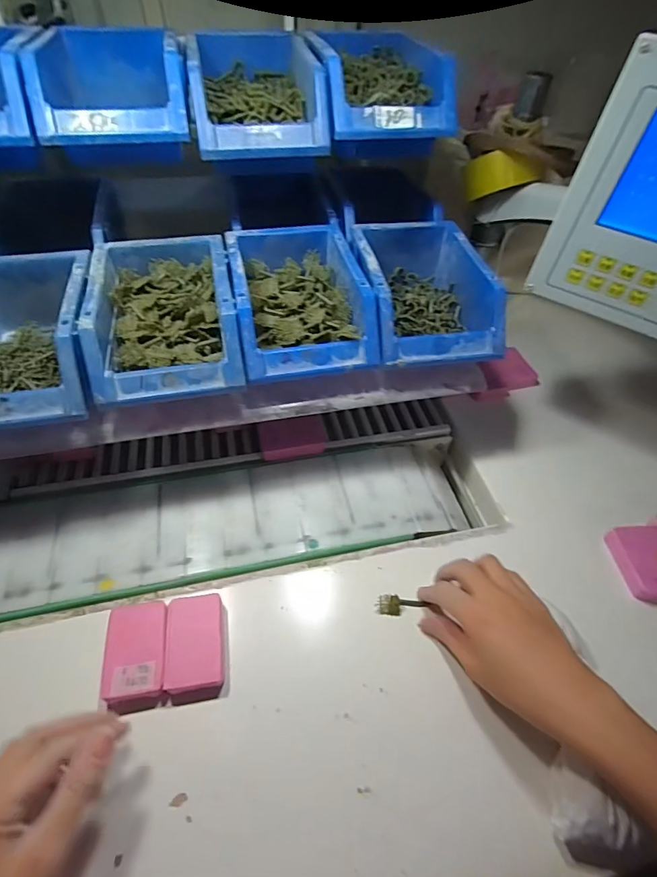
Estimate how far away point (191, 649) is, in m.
0.347
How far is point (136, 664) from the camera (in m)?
0.342
